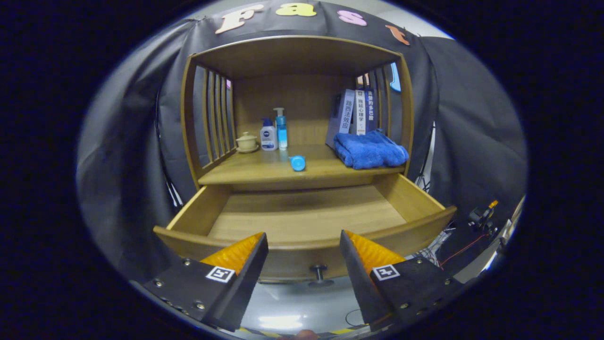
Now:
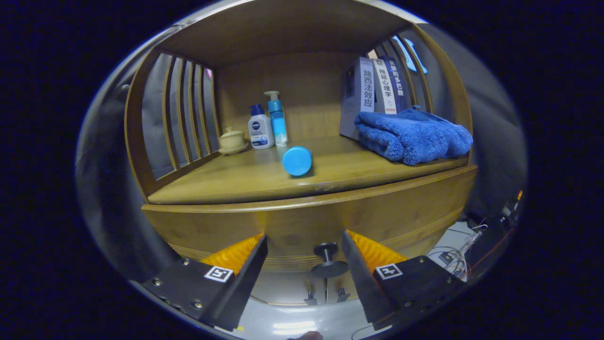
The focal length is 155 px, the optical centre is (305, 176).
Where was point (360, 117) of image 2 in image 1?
[337, 137]
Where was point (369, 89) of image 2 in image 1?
[348, 115]
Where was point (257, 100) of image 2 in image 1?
[267, 112]
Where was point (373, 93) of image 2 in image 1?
[350, 118]
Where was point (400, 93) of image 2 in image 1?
[370, 118]
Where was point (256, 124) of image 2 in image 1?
[267, 133]
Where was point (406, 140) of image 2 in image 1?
[353, 156]
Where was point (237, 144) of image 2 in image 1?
[251, 146]
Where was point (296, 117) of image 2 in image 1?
[295, 128]
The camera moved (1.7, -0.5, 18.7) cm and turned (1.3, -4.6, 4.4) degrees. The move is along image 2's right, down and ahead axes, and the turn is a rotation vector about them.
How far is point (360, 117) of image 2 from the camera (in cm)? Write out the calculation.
In image 1: (337, 137)
Lens distortion: too large to triangulate
Depth by eye ≈ 28.1 cm
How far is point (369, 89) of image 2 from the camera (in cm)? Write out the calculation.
In image 1: (348, 115)
Lens distortion: too large to triangulate
Depth by eye ≈ 28.4 cm
